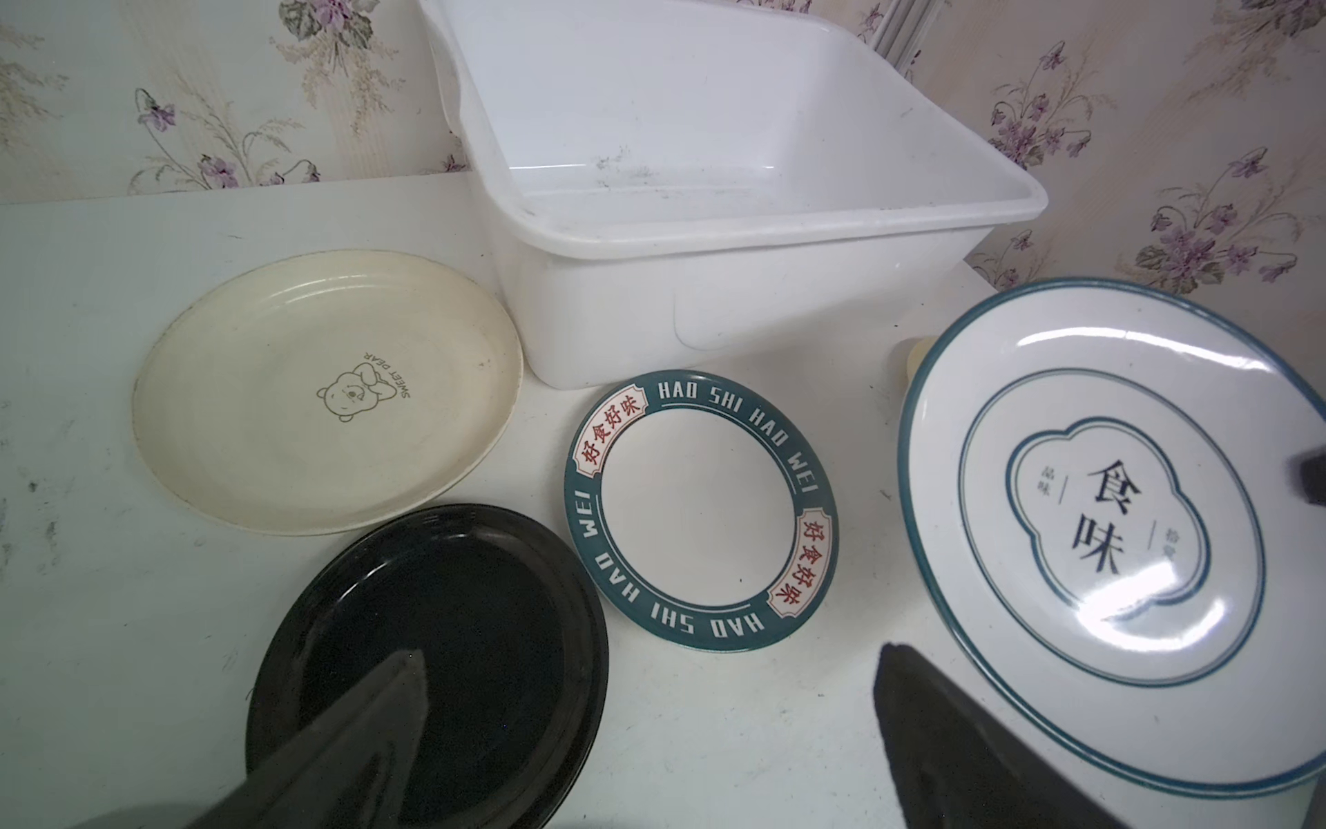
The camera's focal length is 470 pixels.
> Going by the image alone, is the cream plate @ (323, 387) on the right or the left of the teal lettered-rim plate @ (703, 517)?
left
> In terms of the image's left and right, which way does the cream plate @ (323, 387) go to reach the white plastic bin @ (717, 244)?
right
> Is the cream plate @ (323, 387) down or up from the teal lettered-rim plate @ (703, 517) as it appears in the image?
up
